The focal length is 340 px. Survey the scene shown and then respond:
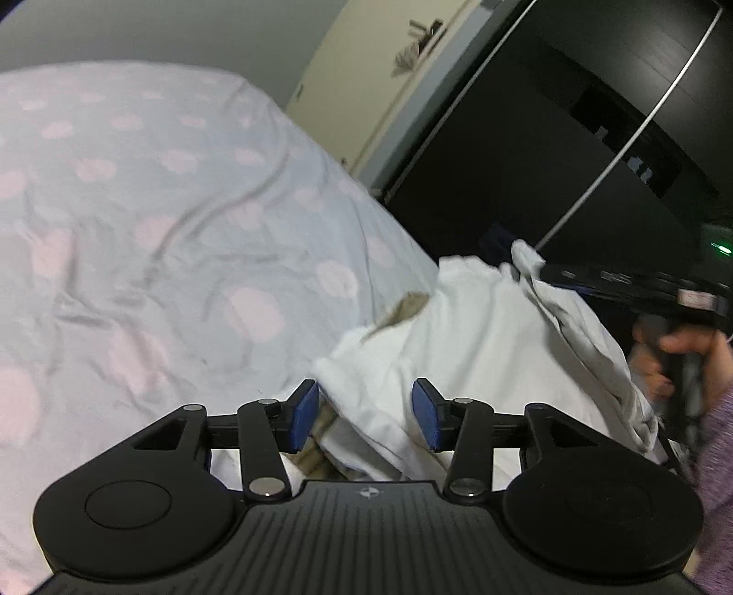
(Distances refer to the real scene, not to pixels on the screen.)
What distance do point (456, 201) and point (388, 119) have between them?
0.60 meters

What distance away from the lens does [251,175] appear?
1.843 ft

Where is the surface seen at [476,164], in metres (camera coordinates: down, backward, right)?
(-0.680, -1.517, 0.524)

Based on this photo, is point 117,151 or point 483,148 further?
point 483,148

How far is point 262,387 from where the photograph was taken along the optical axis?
312mm

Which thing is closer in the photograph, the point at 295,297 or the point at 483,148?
the point at 295,297

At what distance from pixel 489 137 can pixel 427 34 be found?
2.266 feet

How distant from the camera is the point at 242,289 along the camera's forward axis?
1.237ft

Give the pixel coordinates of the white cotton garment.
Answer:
(481, 328)

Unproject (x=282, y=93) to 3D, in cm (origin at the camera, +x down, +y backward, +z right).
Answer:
(-148.1, -201.5, -61.4)

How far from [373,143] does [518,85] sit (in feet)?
2.88

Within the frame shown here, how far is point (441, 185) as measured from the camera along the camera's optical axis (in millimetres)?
1668

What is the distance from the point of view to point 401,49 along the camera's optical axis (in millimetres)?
1502

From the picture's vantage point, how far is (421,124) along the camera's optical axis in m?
1.63

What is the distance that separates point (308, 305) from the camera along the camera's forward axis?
0.42 m

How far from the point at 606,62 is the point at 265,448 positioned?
1.80 metres

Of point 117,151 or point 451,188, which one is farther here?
point 451,188

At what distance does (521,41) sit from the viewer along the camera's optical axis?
1.18m

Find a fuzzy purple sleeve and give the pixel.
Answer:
(717, 457)

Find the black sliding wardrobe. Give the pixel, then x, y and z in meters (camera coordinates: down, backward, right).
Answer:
(573, 136), at (-0.742, -1.185, 0.909)
